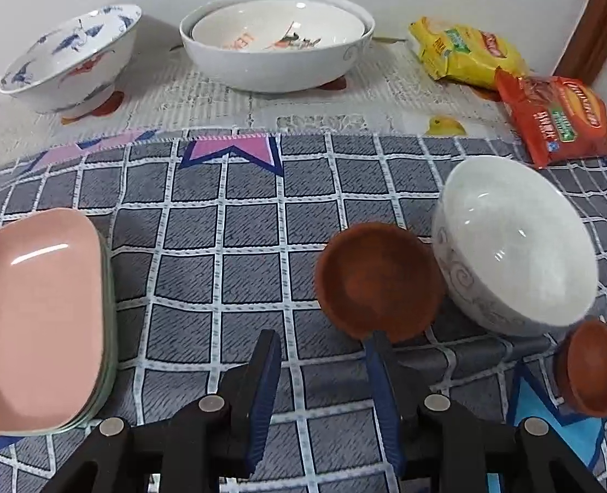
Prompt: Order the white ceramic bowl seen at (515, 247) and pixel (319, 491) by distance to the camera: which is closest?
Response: Pixel (319, 491) sits closer.

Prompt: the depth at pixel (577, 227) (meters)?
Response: 0.179 m, roughly.

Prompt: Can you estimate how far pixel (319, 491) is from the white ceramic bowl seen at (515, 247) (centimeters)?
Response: Best guess: 20.5 cm.

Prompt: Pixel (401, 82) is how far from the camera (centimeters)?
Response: 33.8 cm from the camera.

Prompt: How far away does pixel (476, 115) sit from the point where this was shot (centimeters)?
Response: Close to 32.0 cm.

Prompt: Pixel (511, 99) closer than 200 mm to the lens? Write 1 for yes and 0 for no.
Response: 0

